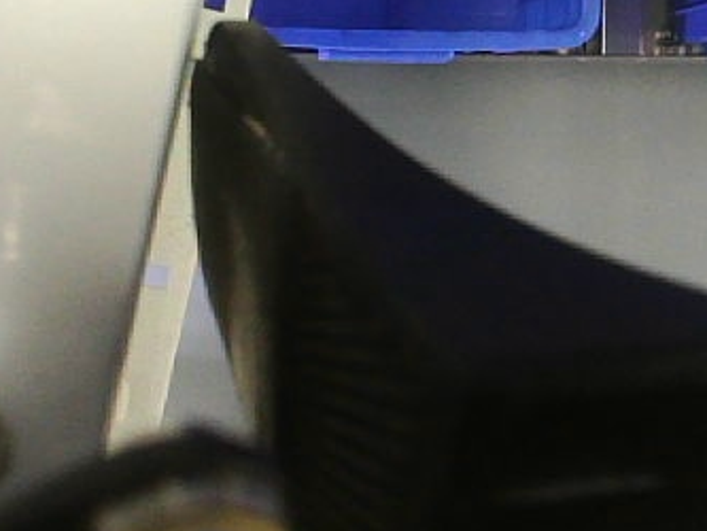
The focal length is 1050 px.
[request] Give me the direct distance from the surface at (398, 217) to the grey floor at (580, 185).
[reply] Roughly 1.109 meters.
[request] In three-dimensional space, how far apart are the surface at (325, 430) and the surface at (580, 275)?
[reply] Roughly 0.025 meters.
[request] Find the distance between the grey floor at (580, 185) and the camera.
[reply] Roughly 1.160 meters.
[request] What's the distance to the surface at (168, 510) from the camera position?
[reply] Roughly 0.063 meters.
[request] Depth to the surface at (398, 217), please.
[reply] Roughly 0.082 meters.
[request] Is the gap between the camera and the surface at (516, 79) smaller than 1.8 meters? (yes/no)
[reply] Yes.
